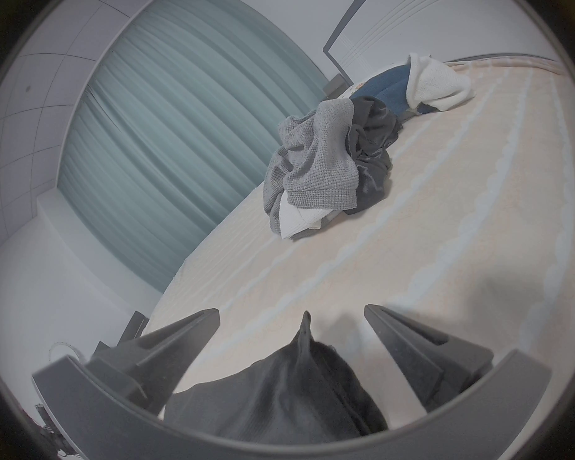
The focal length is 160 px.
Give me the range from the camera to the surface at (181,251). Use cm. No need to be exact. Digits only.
169
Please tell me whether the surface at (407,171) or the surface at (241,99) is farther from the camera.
surface at (241,99)
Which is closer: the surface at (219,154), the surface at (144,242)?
surface at (219,154)
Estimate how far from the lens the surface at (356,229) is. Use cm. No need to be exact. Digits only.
17
